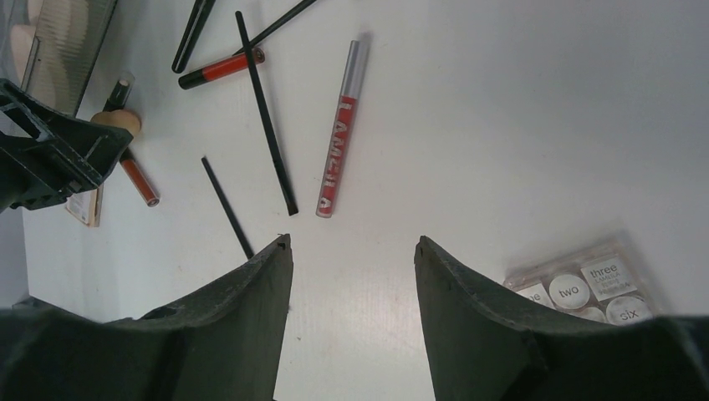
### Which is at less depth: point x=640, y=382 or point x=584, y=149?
point x=640, y=382

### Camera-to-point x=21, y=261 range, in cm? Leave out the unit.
64.5

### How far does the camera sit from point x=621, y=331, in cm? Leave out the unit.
3.9

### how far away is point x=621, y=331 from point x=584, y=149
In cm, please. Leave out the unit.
19.5

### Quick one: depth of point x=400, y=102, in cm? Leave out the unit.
25.3

